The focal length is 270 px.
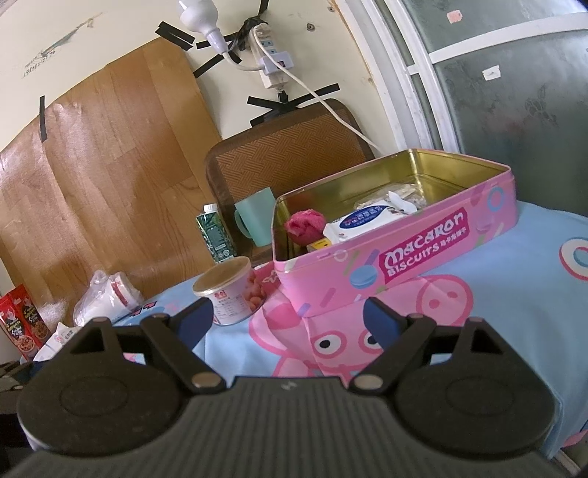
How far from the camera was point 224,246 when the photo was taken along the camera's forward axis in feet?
1.79

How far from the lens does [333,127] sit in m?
0.58

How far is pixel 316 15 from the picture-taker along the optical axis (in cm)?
53.2

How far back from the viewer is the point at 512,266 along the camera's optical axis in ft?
0.67

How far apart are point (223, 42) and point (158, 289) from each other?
0.56 m

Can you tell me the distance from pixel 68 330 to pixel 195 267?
0.33 m

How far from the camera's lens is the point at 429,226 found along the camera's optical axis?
24.4 centimetres

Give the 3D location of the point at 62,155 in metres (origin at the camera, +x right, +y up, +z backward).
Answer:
(-0.536, 0.189, -0.472)

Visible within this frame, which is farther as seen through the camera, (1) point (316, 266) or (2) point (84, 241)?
(2) point (84, 241)

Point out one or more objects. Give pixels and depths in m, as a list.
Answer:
- pink biscuit tin (404, 257): 0.255 m
- pink fuzzy ball (306, 225): 0.416 m
- white wipes pack (362, 220): 0.315 m

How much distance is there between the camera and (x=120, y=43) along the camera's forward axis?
17.49 inches

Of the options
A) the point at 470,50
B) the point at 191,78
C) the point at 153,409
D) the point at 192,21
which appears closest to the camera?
the point at 153,409

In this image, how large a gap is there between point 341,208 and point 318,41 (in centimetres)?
42.7

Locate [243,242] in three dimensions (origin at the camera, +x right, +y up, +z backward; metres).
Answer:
(-0.091, -0.017, -0.581)

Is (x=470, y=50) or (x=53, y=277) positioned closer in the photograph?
(x=470, y=50)

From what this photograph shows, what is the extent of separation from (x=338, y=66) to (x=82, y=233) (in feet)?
2.47

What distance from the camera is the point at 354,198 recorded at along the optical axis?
54.0cm

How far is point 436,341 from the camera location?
0.08 meters
